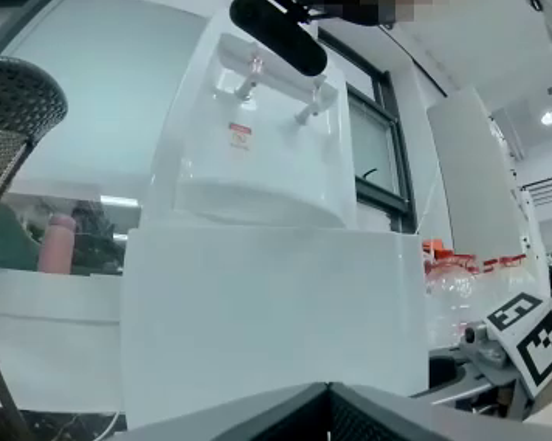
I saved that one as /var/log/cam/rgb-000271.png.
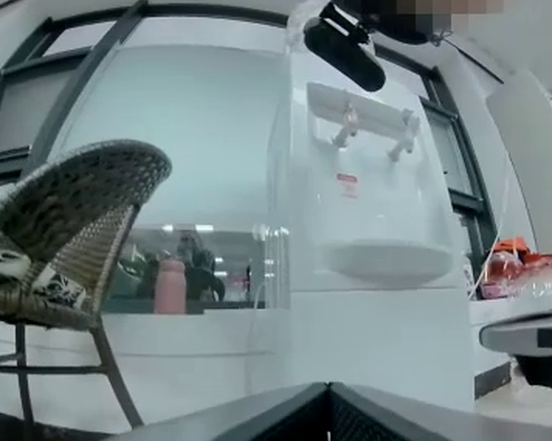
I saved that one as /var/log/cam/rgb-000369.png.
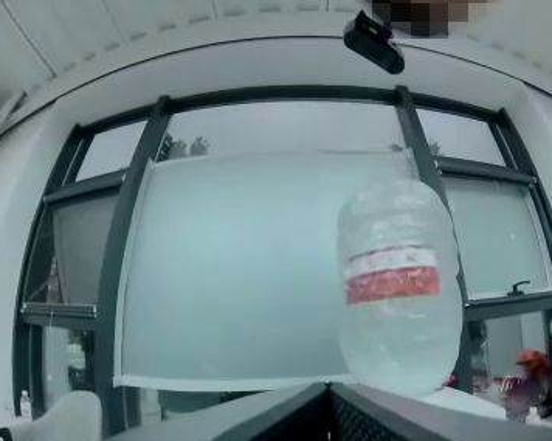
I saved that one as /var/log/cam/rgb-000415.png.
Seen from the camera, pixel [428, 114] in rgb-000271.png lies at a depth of 159.2 centimeters.
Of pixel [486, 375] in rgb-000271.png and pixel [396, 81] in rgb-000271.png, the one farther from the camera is pixel [396, 81] in rgb-000271.png.
